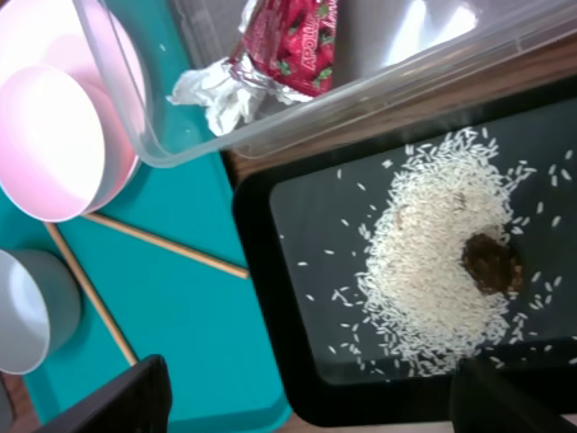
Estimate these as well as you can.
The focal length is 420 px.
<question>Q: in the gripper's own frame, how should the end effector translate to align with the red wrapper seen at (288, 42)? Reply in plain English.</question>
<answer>Adjust 1.3 cm to the left and 6.9 cm up.</answer>
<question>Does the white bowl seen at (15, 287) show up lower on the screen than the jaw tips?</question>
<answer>No.</answer>
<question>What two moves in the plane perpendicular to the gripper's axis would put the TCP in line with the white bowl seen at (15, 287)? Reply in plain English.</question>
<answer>The sideways and vertical offset from the gripper's axis to the white bowl seen at (15, 287) is 29.9 cm to the left and 15.6 cm down.</answer>
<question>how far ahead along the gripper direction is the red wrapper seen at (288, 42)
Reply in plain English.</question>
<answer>Close to 19.6 cm.</answer>
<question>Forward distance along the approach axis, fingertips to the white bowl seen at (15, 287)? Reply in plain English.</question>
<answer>Close to 27.9 cm.</answer>
